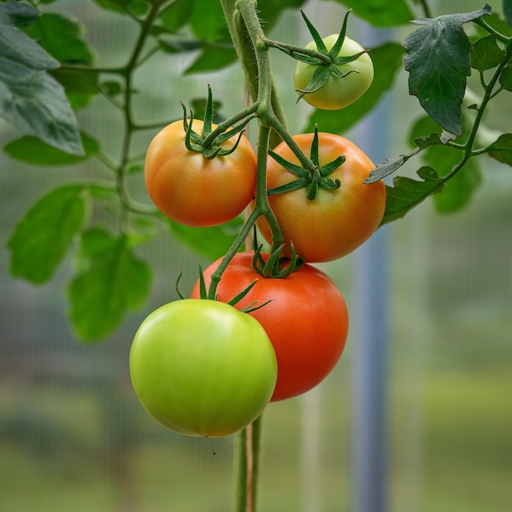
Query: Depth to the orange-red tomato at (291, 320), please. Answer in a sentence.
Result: The camera is 51.3 cm from the orange-red tomato at (291, 320).
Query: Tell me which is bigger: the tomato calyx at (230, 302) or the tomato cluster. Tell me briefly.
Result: Larger one: the tomato cluster.
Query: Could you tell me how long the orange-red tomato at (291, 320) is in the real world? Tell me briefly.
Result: 7.3 cm end to end.
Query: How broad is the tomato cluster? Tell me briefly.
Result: Looks like 10.3 cm.
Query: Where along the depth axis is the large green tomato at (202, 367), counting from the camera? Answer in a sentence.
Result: It's 44.3 cm away.
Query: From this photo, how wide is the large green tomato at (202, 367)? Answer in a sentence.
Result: I'd say 6.2 cm.
